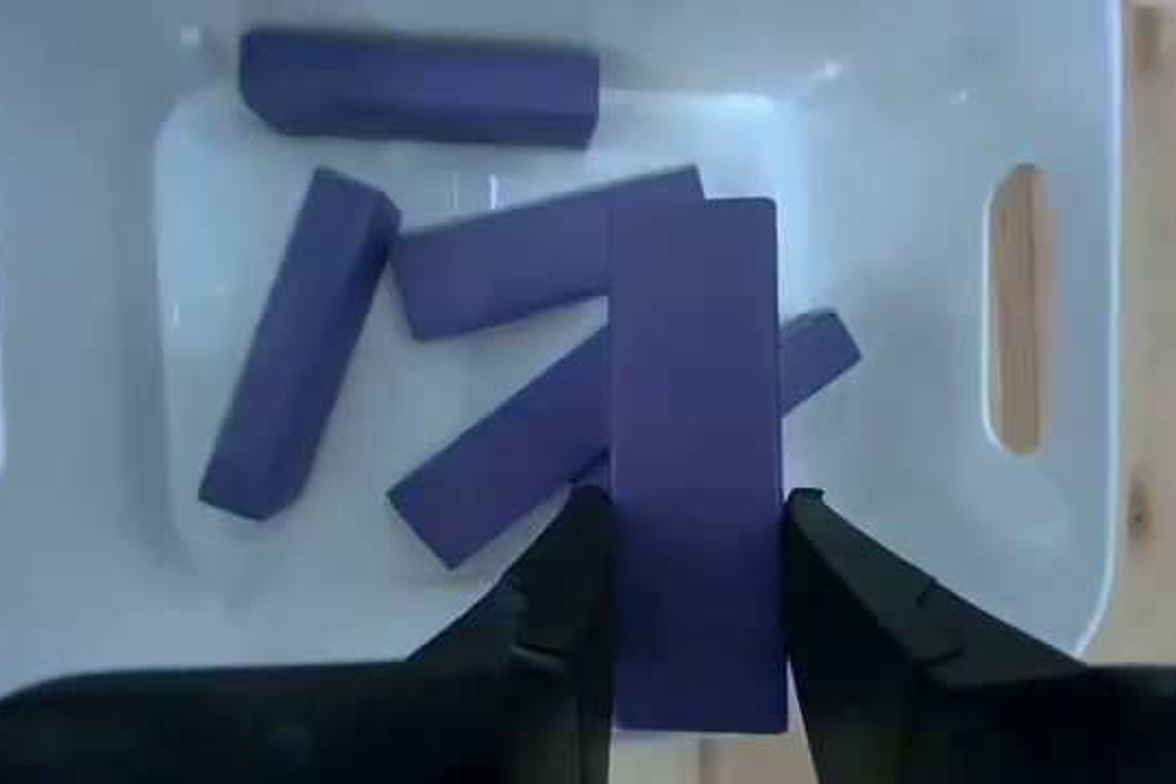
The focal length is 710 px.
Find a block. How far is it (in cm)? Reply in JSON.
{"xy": [351, 218], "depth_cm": 14.9}
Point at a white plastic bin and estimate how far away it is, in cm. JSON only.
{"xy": [854, 107], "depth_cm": 17.2}
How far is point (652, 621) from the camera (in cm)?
9.8
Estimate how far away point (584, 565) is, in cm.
7.9
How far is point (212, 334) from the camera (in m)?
0.160
